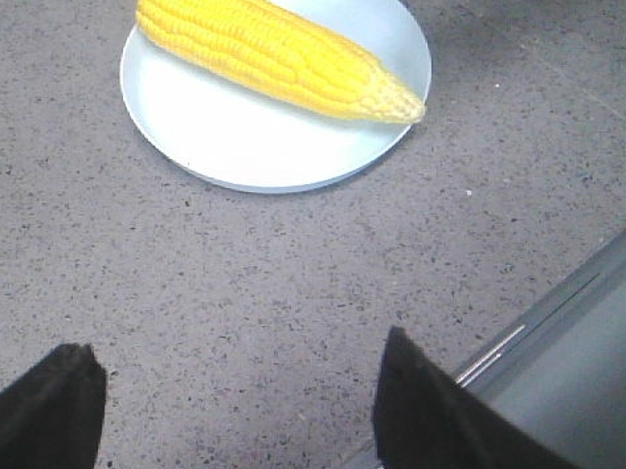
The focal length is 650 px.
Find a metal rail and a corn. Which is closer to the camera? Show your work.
Metal rail: pixel (530, 341), depth: about 31.3 cm
Corn: pixel (271, 54), depth: about 35.7 cm
Compare the depths: 31.3 < 35.7
Answer: metal rail
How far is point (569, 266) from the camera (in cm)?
33.2
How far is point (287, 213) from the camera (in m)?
0.355
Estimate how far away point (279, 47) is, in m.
0.355
